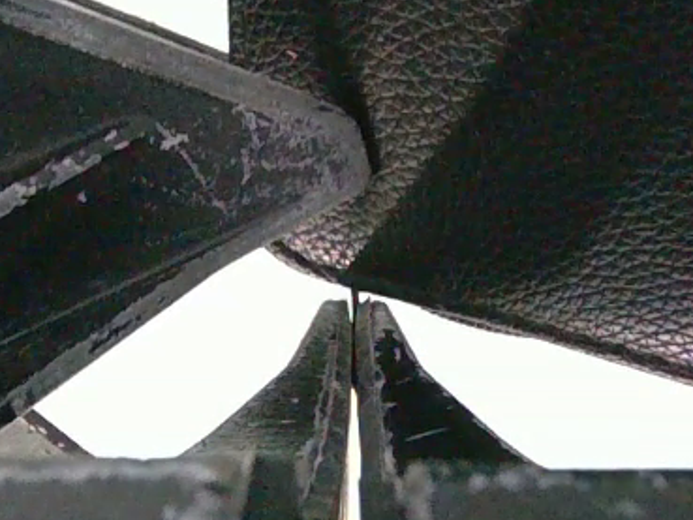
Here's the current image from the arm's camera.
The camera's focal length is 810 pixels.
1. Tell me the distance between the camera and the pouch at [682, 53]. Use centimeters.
approx. 10.8 cm
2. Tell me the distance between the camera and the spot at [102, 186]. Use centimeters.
approx. 10.6 cm
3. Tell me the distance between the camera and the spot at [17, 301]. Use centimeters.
approx. 10.2 cm
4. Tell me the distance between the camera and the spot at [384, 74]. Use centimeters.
approx. 12.8 cm
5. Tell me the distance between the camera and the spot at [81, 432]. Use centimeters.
approx. 26.7 cm
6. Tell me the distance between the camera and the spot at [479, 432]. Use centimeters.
approx. 8.7 cm
